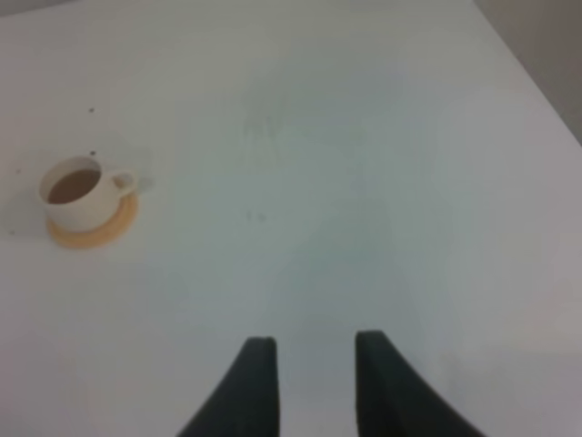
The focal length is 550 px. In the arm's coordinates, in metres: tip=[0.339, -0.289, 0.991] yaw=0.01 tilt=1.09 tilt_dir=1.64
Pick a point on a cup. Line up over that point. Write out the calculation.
Cup: pixel (87, 191)
Going straight down, the gripper lands: below the picture
Offset right in the picture ≈ -0.189 m
Offset up in the picture ≈ 0.268 m
Picture right, in the arm's axes = (cos(yaw), sin(yaw)) = (cos(0.01), sin(0.01)) = (1.000, 0.010)
Picture up, in the arm's axes = (-sin(yaw), cos(yaw)) = (-0.010, 1.000)
Move = offset right · picture right + offset up · picture up = -0.189 · (1.000, 0.010) + 0.268 · (-0.010, 1.000) = (-0.192, 0.266) m
New position = tip + move = (0.339, -0.289) + (-0.192, 0.266) = (0.147, -0.023) m
Length of the move = √((-0.192)² + 0.266²) = 0.328 m
Already lined up (within 0.02 m)? 0.328 ≥ 0.02, so no
